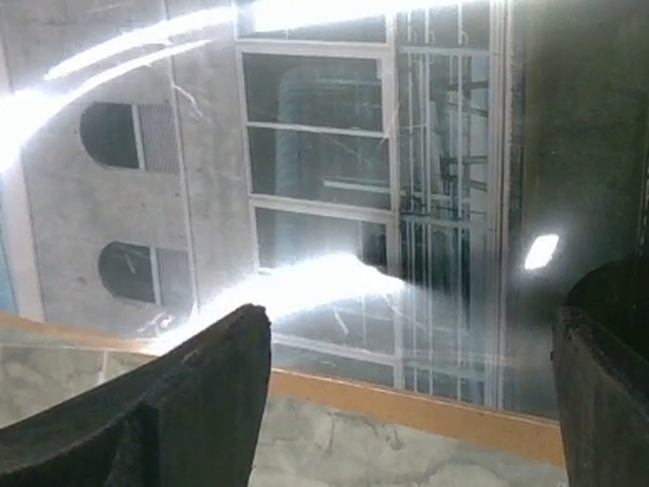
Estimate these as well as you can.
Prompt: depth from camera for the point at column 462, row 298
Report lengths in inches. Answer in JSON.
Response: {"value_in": 6.2}

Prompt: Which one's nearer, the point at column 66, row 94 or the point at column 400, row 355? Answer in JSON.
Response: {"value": "point at column 400, row 355"}

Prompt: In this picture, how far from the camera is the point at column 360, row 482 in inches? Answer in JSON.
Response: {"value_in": 7.7}

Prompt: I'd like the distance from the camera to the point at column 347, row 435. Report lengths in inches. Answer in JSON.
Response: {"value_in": 7.5}

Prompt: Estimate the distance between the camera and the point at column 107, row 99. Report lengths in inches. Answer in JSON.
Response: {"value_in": 7.4}

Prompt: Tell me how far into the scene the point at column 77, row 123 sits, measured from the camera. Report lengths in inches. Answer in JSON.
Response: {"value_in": 7.7}

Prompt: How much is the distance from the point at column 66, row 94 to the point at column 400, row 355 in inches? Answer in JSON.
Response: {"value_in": 4.3}

